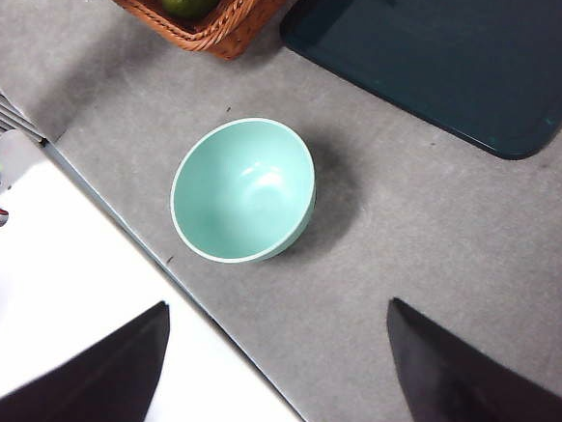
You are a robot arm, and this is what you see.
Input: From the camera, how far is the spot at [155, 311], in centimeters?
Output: about 11.3 cm
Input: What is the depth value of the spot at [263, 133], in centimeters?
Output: about 36.3 cm
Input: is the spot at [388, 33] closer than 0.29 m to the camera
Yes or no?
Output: no
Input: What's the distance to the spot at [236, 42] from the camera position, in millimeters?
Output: about 434 mm
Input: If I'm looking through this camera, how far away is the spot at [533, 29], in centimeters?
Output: about 35.7 cm
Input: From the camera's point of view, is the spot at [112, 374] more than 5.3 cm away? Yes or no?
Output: yes
